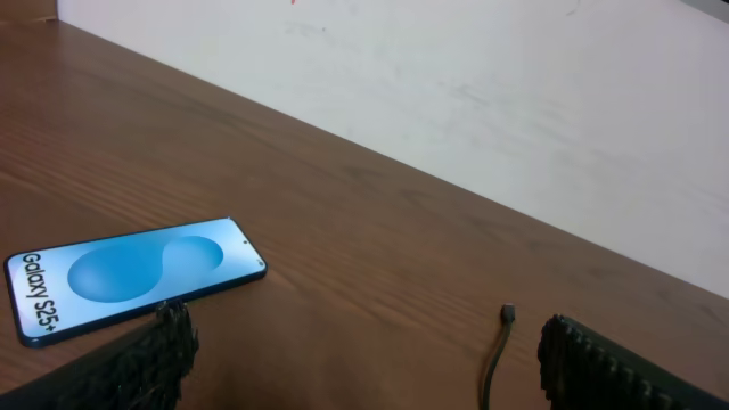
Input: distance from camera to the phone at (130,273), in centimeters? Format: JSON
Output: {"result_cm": 26.4}
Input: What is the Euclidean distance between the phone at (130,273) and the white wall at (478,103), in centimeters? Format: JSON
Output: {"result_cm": 48.8}
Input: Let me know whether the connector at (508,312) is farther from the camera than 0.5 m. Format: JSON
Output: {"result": false}
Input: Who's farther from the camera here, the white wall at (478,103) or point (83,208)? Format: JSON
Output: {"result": "white wall at (478,103)"}
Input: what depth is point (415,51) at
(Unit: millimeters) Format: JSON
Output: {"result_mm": 529}
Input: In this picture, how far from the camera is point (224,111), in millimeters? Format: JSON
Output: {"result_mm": 541}
